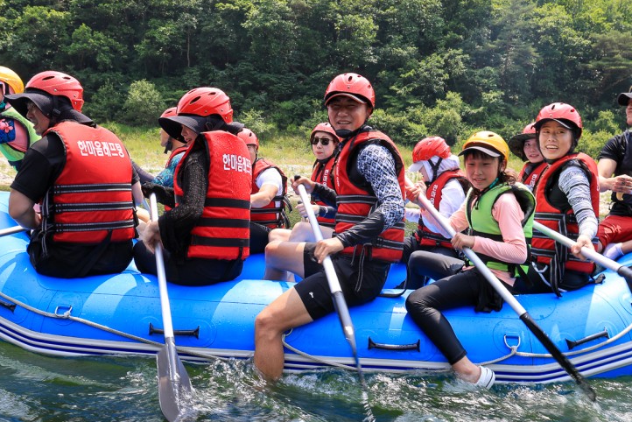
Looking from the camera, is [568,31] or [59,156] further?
[568,31]

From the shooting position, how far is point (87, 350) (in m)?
4.55

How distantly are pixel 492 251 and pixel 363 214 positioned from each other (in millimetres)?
918

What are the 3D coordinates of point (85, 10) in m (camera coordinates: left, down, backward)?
(15.31, -13.26, -40.67)

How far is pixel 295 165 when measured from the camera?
89.8 ft

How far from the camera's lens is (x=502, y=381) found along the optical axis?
4.41 metres

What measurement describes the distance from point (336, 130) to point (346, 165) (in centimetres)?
26

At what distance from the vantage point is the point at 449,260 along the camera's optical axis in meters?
4.99

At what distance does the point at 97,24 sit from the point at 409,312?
1652 inches

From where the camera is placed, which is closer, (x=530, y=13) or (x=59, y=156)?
(x=59, y=156)

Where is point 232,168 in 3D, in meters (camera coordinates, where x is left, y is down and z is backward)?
(0.61, -0.31, -4.41)

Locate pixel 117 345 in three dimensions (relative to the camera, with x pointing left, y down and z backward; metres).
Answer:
(1.50, 1.02, -4.54)

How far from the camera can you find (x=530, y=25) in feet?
148

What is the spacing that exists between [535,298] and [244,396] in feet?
7.62

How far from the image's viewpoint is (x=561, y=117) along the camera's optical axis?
4689 millimetres

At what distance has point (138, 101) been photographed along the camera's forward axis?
110 feet

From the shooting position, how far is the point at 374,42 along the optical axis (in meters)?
42.0

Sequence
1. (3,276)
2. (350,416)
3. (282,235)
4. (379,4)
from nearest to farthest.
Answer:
(350,416), (3,276), (282,235), (379,4)

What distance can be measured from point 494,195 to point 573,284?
3.93ft

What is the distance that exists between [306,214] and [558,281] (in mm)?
2062

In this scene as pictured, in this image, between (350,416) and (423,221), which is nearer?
(350,416)

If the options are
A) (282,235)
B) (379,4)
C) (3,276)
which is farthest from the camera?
(379,4)

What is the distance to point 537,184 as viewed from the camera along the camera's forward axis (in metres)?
5.00
